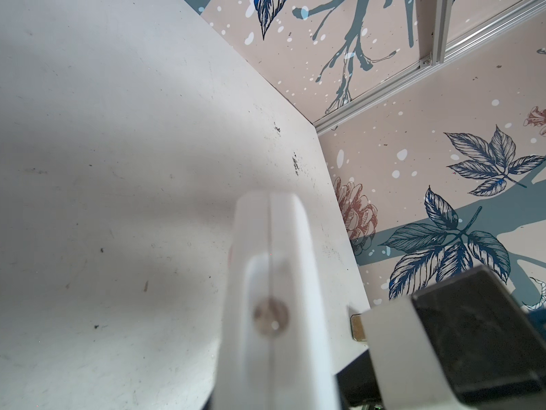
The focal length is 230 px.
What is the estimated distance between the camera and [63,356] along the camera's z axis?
140 millimetres

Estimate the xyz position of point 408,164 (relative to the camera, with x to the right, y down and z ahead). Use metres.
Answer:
(0.433, -0.121, 0.731)

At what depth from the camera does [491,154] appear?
0.621 m

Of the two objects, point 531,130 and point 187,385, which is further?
point 531,130

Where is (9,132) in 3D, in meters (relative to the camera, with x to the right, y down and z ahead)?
(-0.173, -0.045, 0.150)

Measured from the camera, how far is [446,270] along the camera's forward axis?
0.658 metres

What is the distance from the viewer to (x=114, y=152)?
203 mm

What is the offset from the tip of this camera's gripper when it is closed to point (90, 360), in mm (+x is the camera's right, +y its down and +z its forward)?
(-116, 44, 54)

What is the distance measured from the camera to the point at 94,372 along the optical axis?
14.9cm

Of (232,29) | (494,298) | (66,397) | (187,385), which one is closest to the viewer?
(494,298)

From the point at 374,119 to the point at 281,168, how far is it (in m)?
0.507

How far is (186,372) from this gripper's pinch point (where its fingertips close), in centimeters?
14.9

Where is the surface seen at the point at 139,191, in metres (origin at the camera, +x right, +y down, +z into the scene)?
(-0.123, -0.012, 0.212)

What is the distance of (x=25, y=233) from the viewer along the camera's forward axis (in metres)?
0.142

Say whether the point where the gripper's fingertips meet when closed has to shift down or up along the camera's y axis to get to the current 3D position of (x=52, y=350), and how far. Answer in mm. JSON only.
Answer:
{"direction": "down", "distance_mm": 31}

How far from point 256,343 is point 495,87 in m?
0.903

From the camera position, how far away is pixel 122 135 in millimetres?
214

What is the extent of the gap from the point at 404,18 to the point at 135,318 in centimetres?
79.1

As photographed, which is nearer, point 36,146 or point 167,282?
point 36,146

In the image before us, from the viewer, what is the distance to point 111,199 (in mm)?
189

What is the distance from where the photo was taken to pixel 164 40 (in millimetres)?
306

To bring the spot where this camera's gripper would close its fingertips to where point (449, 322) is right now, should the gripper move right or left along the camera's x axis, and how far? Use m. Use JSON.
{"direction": "right", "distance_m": 0.054}

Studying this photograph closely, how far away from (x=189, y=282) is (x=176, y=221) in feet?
0.188

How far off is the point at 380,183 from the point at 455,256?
280 millimetres

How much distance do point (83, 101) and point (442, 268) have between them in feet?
2.749

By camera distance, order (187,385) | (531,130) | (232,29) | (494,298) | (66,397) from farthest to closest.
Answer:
(531,130)
(232,29)
(187,385)
(66,397)
(494,298)
